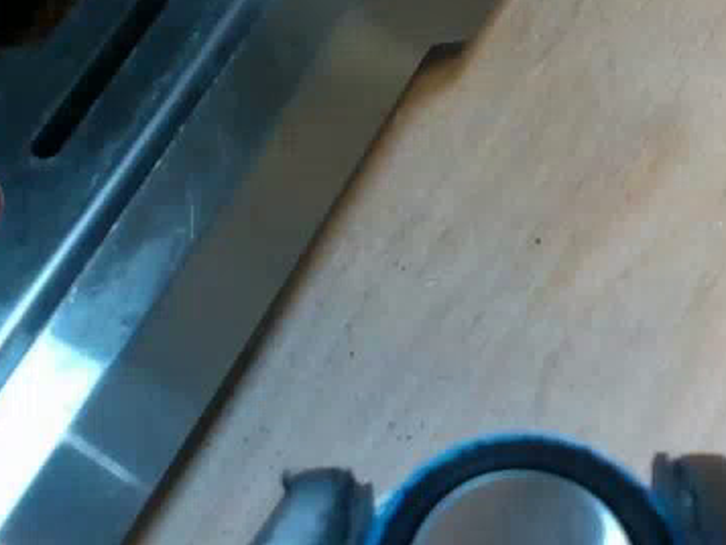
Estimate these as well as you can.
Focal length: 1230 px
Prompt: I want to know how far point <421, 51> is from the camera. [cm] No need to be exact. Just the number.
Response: 24

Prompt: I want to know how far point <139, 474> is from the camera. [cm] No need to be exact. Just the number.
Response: 21

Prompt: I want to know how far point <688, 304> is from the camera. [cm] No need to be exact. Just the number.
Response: 24

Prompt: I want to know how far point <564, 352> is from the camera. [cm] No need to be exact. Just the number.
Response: 24

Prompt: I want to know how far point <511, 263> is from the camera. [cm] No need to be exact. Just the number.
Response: 25

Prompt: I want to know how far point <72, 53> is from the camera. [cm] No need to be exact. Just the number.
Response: 21

